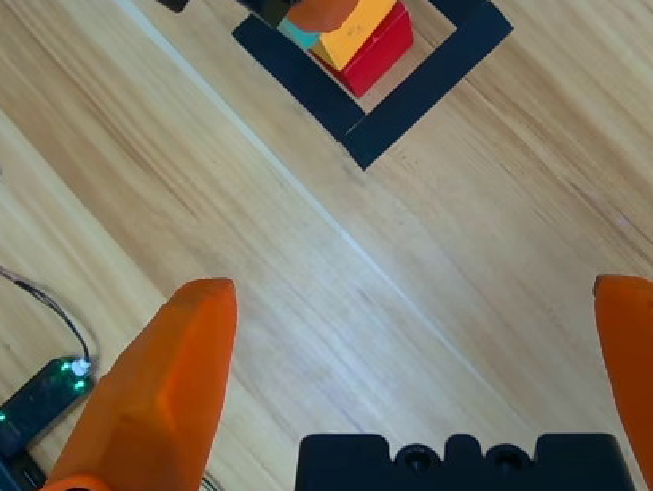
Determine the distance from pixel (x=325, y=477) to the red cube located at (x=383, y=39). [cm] 24.0 cm
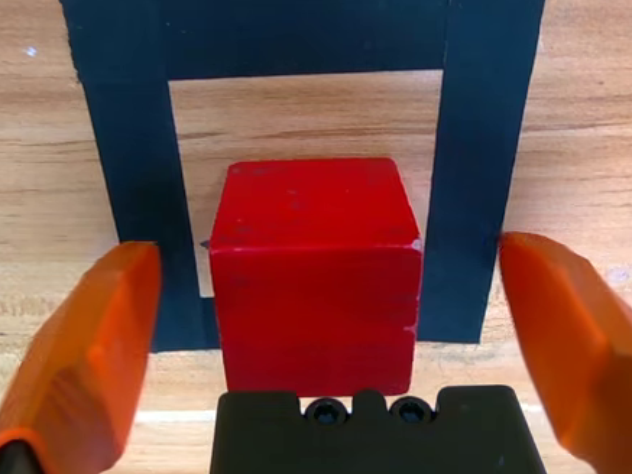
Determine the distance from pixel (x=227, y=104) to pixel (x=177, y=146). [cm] 1.7 cm
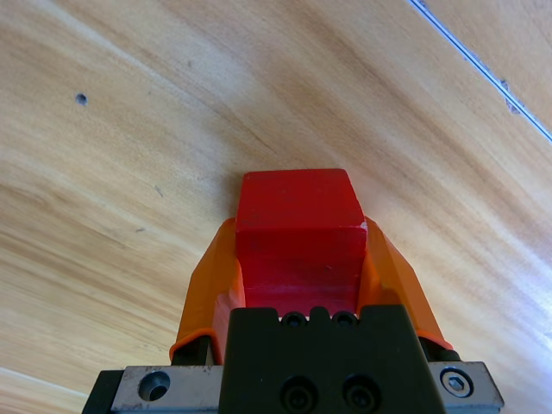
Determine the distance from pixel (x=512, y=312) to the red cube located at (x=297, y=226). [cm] 15.0 cm
